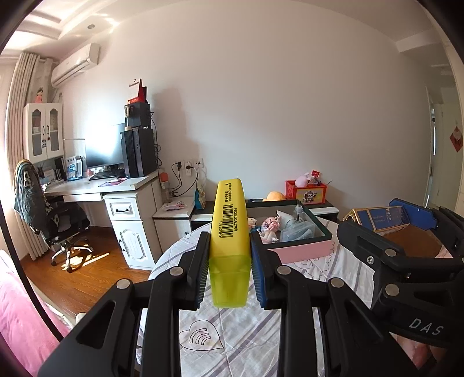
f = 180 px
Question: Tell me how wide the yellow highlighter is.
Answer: Probably around 25 millimetres.

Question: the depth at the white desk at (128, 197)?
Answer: It's 1061 millimetres away.

